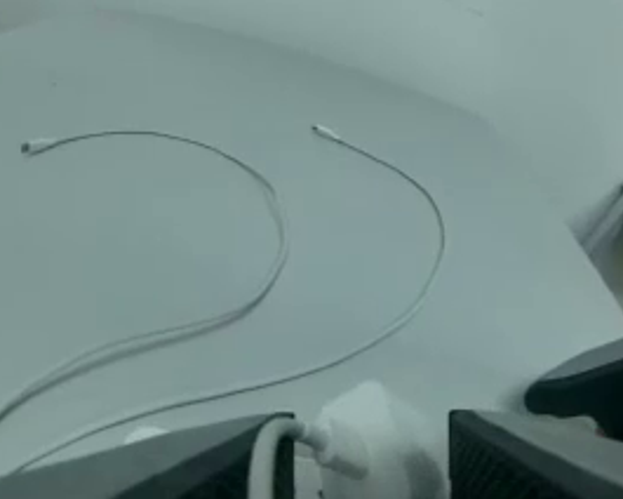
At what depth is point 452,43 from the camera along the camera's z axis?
2.555 ft

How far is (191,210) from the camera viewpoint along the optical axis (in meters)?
0.28

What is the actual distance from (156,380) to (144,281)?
6.9cm

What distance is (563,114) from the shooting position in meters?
0.81

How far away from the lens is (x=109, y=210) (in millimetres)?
256

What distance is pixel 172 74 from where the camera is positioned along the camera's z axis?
1.599 ft

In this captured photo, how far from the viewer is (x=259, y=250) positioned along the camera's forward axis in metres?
0.27

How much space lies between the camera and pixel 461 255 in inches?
12.74

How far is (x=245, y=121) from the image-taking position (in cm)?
42.3

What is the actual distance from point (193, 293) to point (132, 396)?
7.4 cm

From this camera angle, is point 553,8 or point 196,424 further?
point 553,8

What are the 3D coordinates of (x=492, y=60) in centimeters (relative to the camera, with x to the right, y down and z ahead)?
(45.6, -50.2, 77.8)

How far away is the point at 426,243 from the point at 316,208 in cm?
11.0

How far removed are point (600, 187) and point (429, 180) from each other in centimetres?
91.7

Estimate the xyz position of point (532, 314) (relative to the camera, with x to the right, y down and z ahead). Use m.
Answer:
(0.201, 0.061, 0.282)

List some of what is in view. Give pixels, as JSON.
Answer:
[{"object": "small white charger", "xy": [374, 453]}]

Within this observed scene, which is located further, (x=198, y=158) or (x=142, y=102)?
(x=142, y=102)

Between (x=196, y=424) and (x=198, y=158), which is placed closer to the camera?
(x=196, y=424)
